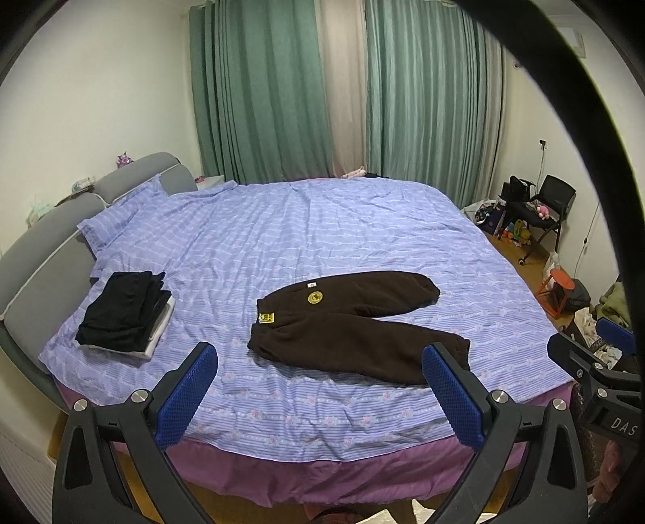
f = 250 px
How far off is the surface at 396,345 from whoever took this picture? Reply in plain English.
The surface at 396,345 sits about 486 mm away.
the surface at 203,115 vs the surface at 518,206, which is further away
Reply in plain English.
The surface at 203,115 sits farther back.
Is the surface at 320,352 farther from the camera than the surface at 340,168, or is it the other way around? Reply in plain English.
I'd go with the surface at 340,168.
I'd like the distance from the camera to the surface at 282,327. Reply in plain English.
544 mm from the camera.
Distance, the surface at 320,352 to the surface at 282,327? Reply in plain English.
It's about 103 mm.
